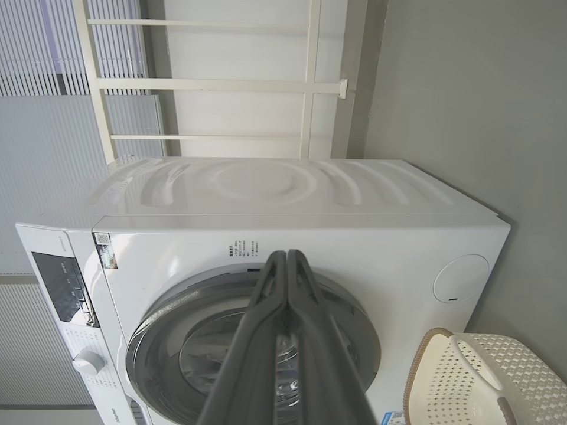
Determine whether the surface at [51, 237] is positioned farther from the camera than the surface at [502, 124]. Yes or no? no
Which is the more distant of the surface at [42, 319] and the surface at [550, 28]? the surface at [42, 319]
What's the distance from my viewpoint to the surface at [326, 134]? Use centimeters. 117.6 cm
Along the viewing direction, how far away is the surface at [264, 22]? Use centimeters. 98.2 cm
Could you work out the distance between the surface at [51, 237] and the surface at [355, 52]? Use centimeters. 104.8 cm
